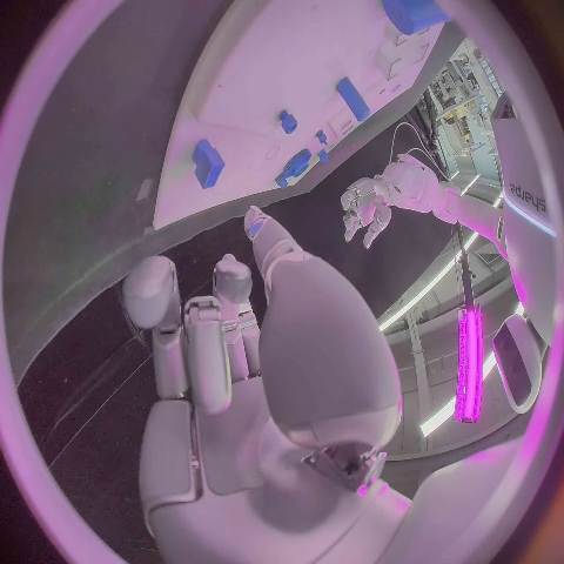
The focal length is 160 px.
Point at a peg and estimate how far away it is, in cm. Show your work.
Pixel: (208, 162)
Endpoints: (205, 140), (212, 187)
Apparent size = √((212 − 205)² + (187 − 140)²) = 48 px
Real size ≈ 3.1 cm
Depth = focal length × real size ÷ apparent size = 160 × 3.1 ÷ 48 = 10.3 cm
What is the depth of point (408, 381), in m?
1.864
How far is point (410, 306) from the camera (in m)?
1.961
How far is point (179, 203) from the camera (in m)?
0.144
